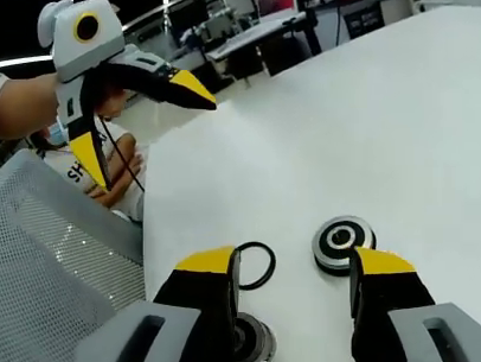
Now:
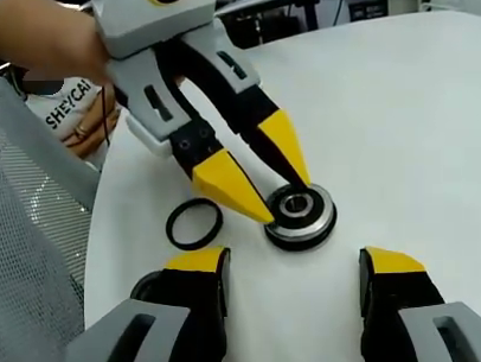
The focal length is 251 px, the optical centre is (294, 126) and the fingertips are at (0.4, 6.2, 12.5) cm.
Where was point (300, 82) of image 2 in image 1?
[310, 109]
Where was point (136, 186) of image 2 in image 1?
[183, 233]
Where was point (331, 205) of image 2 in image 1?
[370, 234]
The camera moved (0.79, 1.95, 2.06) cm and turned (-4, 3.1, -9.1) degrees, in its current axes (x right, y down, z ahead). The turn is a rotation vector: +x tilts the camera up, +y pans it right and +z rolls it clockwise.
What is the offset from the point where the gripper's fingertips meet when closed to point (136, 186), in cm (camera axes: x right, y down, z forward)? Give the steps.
Same point in image 1: (183, 233)
Lens distortion: too large to triangulate
Depth by eye ≈ 19.9 cm
Right of the camera ≈ -14.9 cm
Down from the camera ≈ 5.7 cm
From the fingertips = (right, down, depth) - fingertips = (-14.9, 5.7, 19.9) - (0.4, 6.2, 12.5) = (-15.3, -0.5, 7.4) cm
Is that point where the fingertips would close? no
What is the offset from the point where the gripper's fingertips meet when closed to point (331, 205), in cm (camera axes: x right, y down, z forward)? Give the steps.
Same point in image 1: (370, 234)
Lens distortion: too large to triangulate
Depth by eye ≈ 13.6 cm
Right of the camera ≈ 2.1 cm
Down from the camera ≈ 4.5 cm
From the fingertips = (right, down, depth) - fingertips = (2.1, 4.5, 13.6) - (0.4, 6.2, 12.5) = (1.7, -1.7, 1.1) cm
Is that point where the fingertips would close? maybe
